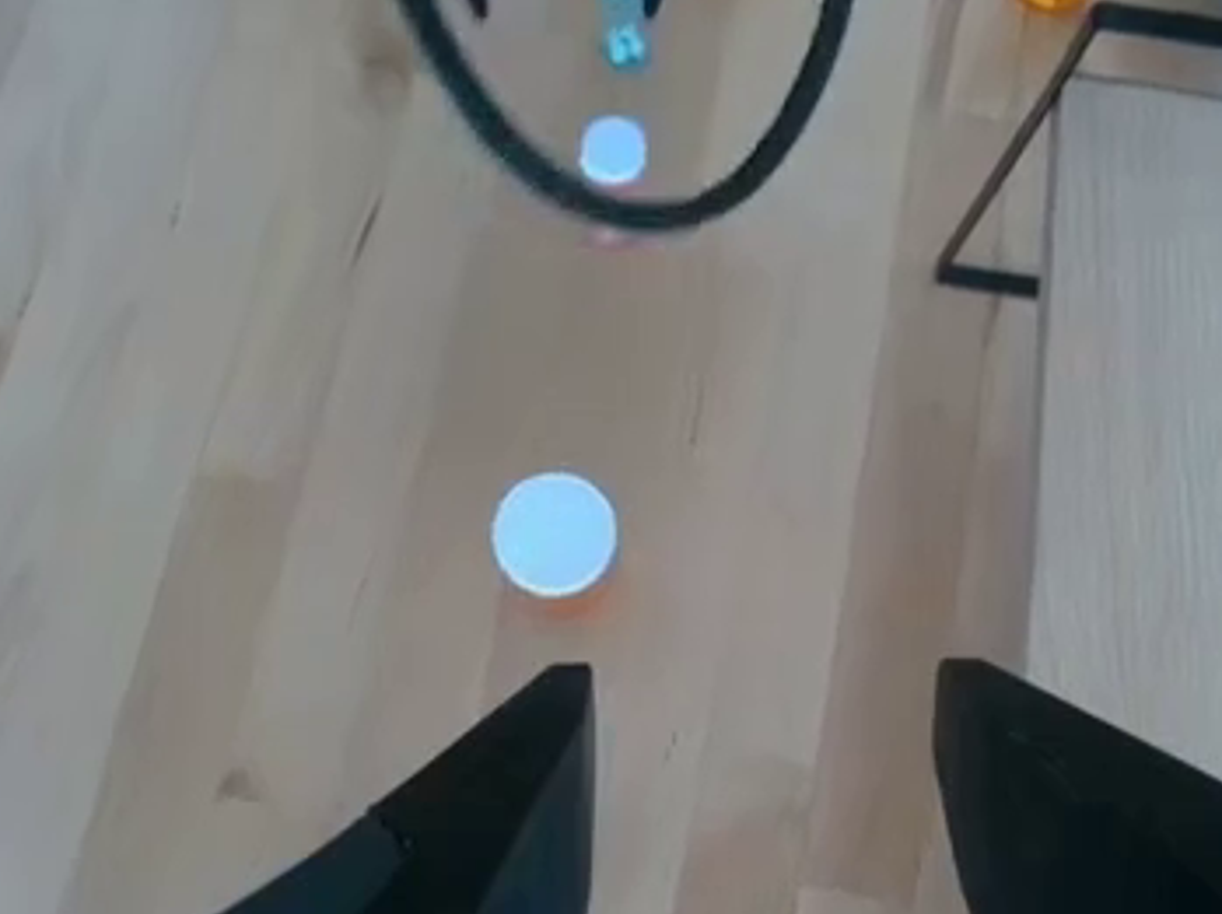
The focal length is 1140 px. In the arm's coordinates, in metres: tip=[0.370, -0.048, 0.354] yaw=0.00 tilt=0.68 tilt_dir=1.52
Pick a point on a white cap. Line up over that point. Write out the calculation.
White cap: pixel (551, 520)
Going straight down, the gripper lands at: (655, 862)
Offset right in the picture: about -0.041 m
Offset up in the picture: about 0.119 m
Picture right, in the arm's axes = (cos(yaw), sin(yaw)) = (cos(0.00), sin(0.00)) = (1.000, 0.000)
Picture up, in the arm's axes = (-sin(yaw), cos(yaw)) = (0.000, 1.000)
Move = offset right * picture right + offset up * picture up = -0.041 * (1.000, 0.000) + 0.119 * (0.000, 1.000) = (-0.041, 0.119) m
Goal = tip + move = (0.370, -0.048) + (-0.041, 0.119) = (0.329, 0.071) m
Distance to move = sqrt((-0.041)^2 + 0.119^2) = 0.126 m
Lined up before moving (within 0.02 m)? 0.126 >= 0.02, so no
